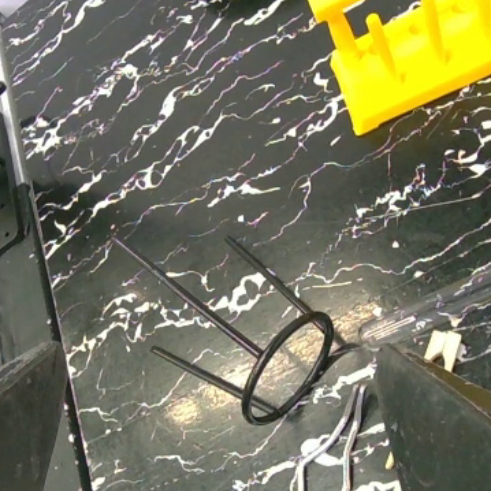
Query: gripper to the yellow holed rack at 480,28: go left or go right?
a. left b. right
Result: b. right
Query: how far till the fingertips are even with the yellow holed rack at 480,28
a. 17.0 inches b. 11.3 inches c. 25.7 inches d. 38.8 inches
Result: b. 11.3 inches
